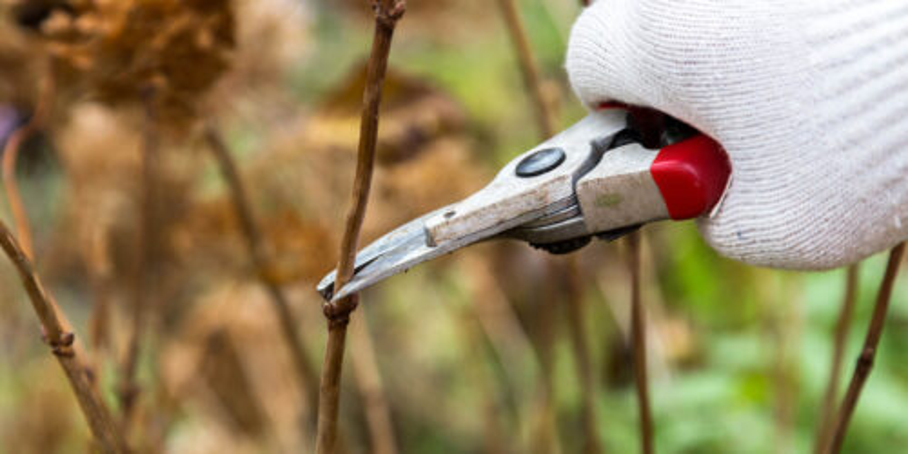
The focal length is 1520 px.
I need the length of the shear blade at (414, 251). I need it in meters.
The physical length of the shear blade at (414, 251) comes to roughly 0.069 meters.
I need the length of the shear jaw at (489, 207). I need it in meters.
The physical length of the shear jaw at (489, 207) comes to roughly 0.090 meters.
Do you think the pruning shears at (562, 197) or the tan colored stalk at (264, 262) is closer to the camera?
When the pruning shears at (562, 197) and the tan colored stalk at (264, 262) are compared by distance to the camera, the closer is the pruning shears.
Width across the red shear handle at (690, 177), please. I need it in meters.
For the red shear handle at (690, 177), the width is 0.023 meters.
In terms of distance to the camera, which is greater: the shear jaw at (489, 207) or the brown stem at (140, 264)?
Between the shear jaw at (489, 207) and the brown stem at (140, 264), the one lying at greater depth is the brown stem.
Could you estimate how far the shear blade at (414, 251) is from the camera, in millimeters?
Relative to the camera, the shear blade at (414, 251) sits at a depth of 393 millimeters.
